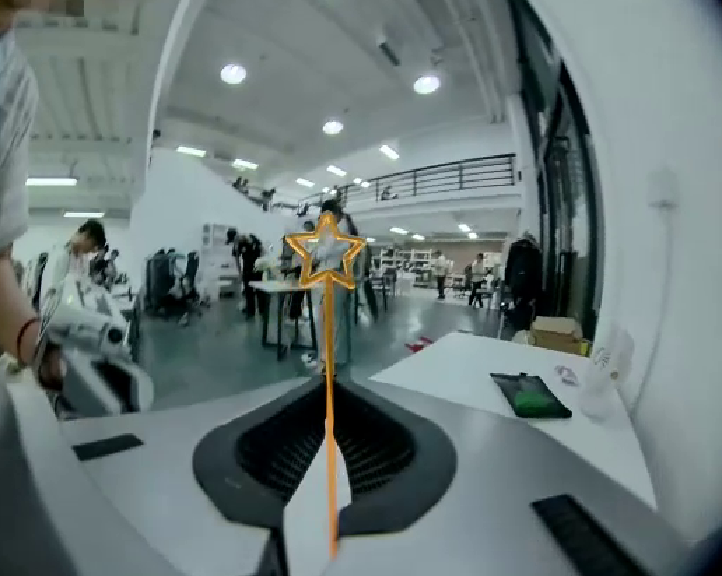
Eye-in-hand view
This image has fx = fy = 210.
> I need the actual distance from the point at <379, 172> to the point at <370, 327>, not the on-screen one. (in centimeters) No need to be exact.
Straight line: 421 centimeters.
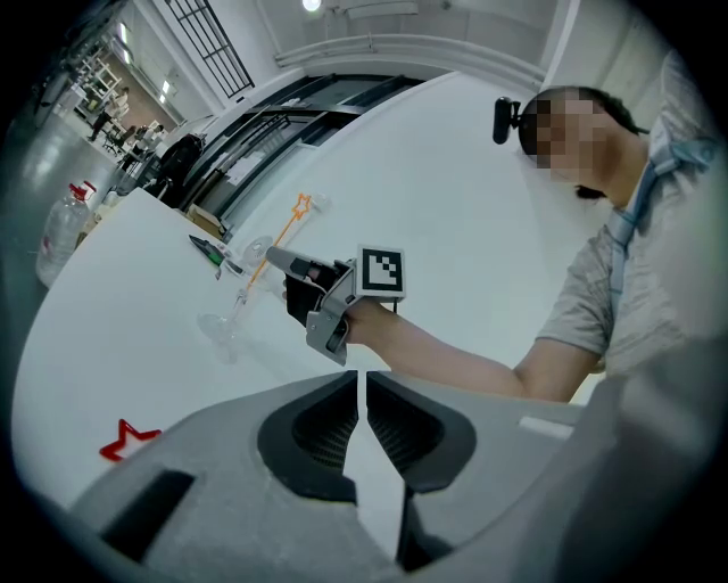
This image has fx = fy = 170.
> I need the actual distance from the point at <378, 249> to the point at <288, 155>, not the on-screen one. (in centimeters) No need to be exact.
Straight line: 215 centimeters.
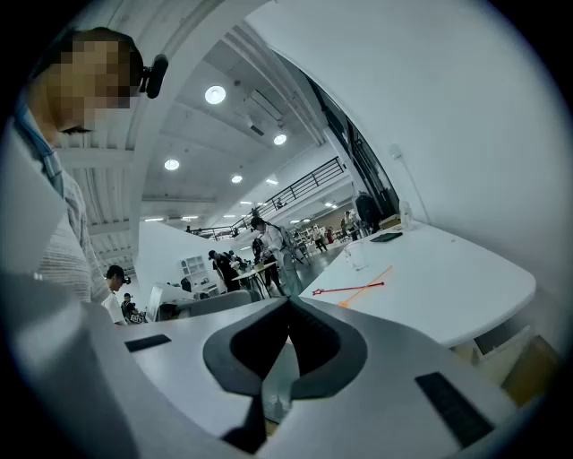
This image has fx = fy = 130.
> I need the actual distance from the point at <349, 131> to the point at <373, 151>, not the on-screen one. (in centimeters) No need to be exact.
Straight line: 174 centimeters.
